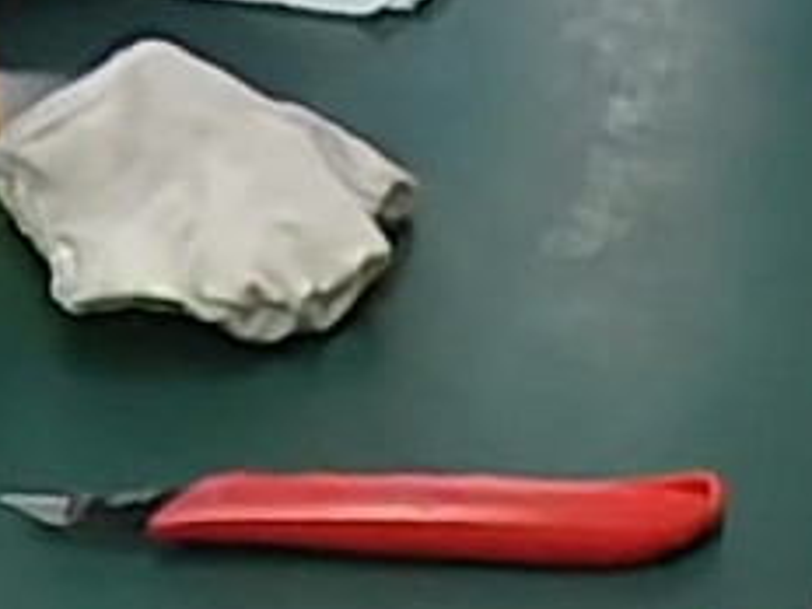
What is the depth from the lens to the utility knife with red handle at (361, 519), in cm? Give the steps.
Edges: (7, 510), (723, 510)
Real size across the view ≈ 15.8 cm
Apparent size = 723 - 7 = 716 px
Focal length ≈ 2040 px
Distance from the camera = focal length × real size / apparent size = 2040 × 15.8 / 716 = 45.0 cm
